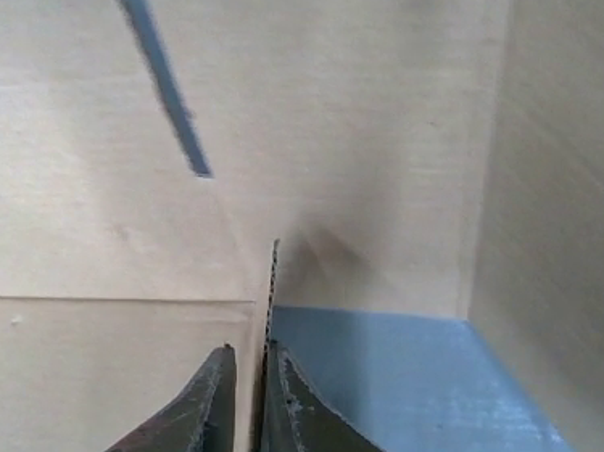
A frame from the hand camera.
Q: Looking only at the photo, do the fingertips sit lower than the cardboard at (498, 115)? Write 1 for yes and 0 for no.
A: 1.
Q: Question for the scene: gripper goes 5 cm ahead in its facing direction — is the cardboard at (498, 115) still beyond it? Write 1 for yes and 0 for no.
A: 0
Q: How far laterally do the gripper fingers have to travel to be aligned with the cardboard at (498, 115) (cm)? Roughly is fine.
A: Right 5 cm.
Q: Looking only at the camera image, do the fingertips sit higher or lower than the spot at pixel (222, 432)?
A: Higher.
